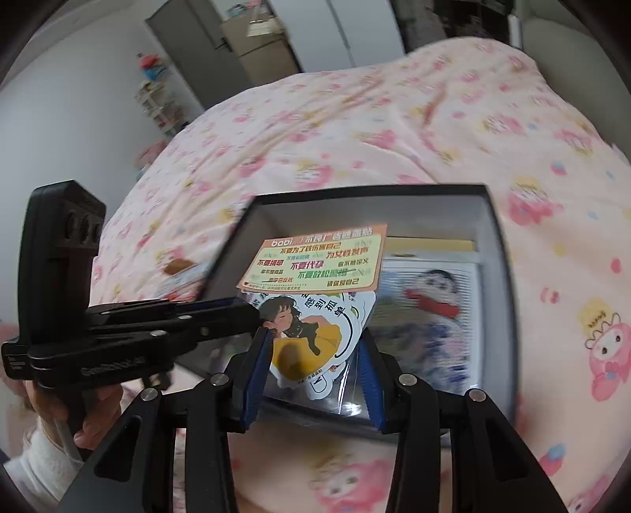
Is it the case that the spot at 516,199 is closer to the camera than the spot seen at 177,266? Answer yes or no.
Yes.
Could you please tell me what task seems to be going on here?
A hand-held gripper seems to be picking up or putting down illustrated cards or stickers at an open box on a bed.
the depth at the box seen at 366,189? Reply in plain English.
The camera depth at the box seen at 366,189 is 26.5 cm.
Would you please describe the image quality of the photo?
Slightly soft, with dim indoor lighting.
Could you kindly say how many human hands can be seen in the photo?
One human hand is visible, at the left side.
